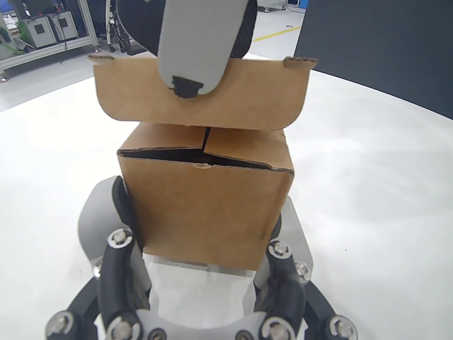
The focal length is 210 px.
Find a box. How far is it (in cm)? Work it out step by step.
Pixel: (208, 194)
Endpoints: (128, 192), (284, 201)
Size in pixels = √((284 − 128)² + (201 − 192)²) = 156 px
Physical size ≈ 7.5 cm
Depth = focal length × physical size ÷ size in pixels = 210 × 7.5 ÷ 156 = 10.1 cm
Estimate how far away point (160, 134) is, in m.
0.10
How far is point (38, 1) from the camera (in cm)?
235.3
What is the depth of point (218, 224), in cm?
10.7
